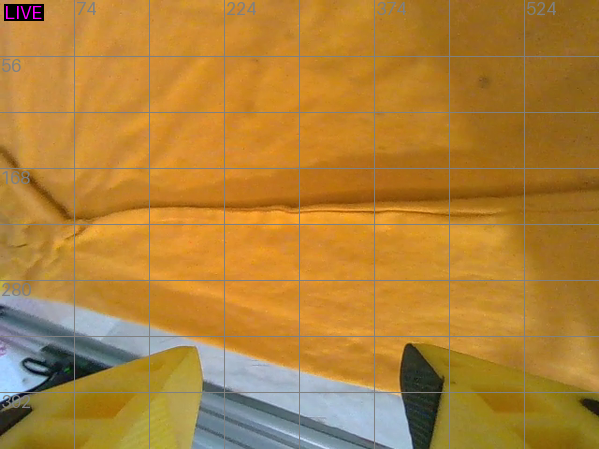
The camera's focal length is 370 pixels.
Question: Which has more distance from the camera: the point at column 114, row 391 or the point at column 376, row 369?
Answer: Given the point at column 376, row 369 and the point at column 114, row 391, the farther one from the lens is the point at column 376, row 369.

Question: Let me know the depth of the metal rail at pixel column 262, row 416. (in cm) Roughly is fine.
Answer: The metal rail at pixel column 262, row 416 is at a depth of 30 cm.

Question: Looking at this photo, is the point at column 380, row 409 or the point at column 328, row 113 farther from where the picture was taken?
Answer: Checking the point at column 380, row 409 against the point at column 328, row 113, the farther from the camera turns out to be the point at column 380, row 409.

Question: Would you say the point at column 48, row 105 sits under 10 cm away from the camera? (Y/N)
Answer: N

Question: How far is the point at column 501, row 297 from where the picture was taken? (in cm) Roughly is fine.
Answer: The camera is separated from the point at column 501, row 297 by 15 cm.

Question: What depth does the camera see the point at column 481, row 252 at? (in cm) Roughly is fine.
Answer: In this image, the depth of the point at column 481, row 252 is roughly 15 cm.

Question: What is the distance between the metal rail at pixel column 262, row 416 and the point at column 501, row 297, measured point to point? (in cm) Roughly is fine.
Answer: From the metal rail at pixel column 262, row 416 to the point at column 501, row 297 it is 22 cm.

